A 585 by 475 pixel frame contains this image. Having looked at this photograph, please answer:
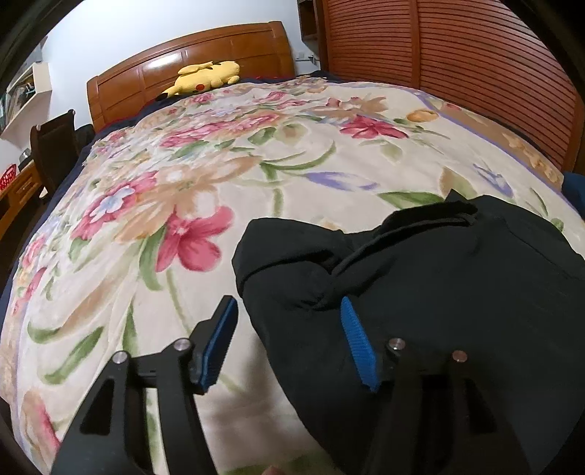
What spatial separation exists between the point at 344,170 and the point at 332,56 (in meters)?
1.293

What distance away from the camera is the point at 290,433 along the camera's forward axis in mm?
95

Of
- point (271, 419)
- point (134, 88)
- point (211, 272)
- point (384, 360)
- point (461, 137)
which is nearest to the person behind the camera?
point (384, 360)

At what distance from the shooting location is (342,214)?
8.65 inches

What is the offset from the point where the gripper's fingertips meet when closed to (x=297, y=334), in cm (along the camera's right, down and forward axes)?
(0.4, 1.6, -1.4)

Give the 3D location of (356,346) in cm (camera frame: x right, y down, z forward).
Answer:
(2.7, 4.2, 8.1)

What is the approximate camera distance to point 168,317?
156 millimetres

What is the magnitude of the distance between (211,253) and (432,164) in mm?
322

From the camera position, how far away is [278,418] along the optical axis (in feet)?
0.337

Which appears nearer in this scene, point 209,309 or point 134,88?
point 209,309

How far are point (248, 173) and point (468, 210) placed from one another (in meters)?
0.274

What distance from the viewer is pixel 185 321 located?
0.503 ft

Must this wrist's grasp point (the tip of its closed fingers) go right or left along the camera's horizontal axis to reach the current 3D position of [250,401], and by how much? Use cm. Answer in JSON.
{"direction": "left", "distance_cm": 2.5}

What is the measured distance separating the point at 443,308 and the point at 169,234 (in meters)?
0.266

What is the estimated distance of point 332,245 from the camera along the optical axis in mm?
147

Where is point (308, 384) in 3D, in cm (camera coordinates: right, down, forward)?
(0.9, 7.1, 9.6)

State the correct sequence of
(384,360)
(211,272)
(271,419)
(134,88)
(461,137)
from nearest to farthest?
(384,360)
(271,419)
(211,272)
(461,137)
(134,88)

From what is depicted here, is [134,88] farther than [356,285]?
Yes

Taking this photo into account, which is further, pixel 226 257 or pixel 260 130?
pixel 260 130

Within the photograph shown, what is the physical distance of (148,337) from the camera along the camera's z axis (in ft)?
0.469

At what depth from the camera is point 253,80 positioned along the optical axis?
1090 millimetres

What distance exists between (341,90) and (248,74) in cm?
93.7

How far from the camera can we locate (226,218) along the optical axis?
0.774 ft

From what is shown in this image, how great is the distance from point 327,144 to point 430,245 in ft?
0.858

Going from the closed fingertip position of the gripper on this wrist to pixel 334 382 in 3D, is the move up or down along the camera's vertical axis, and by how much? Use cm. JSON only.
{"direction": "down", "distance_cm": 3.3}

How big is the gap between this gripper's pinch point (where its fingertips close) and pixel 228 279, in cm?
7.0

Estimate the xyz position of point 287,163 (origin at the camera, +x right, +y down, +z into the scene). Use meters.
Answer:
(-0.004, -0.112, 0.307)
